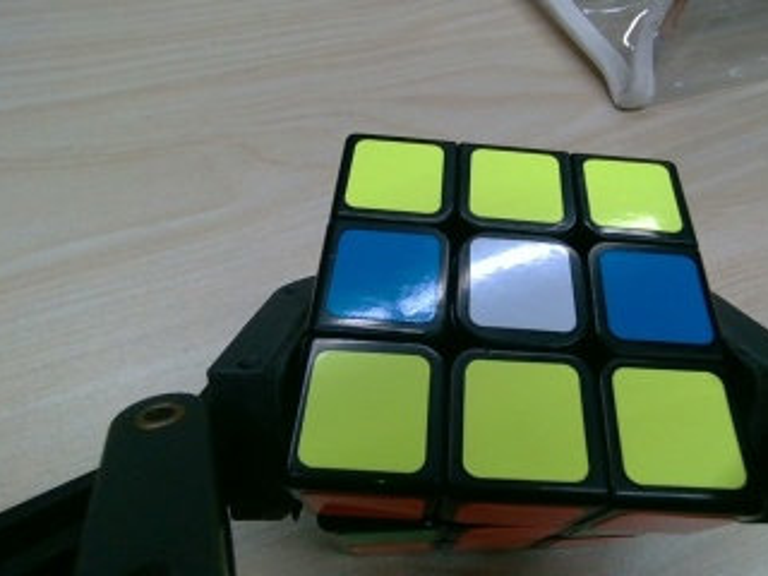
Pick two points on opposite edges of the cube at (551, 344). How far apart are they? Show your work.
Real size ≈ 5.3 cm
Endpoints: (306, 344), (723, 344)
Size in the image = 723 - 306 = 417 px
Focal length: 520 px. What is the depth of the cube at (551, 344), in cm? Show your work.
Distance = focal length × real size / size in the image = 520 × 5.3 / 417 = 6.6 cm
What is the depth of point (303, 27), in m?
0.196
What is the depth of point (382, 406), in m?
0.060
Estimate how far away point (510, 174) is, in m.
0.080
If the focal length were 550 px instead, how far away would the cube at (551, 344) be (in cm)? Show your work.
Distance = focal length × real size / size in the image = 550 × 5.3 / 417 = 7.0 cm
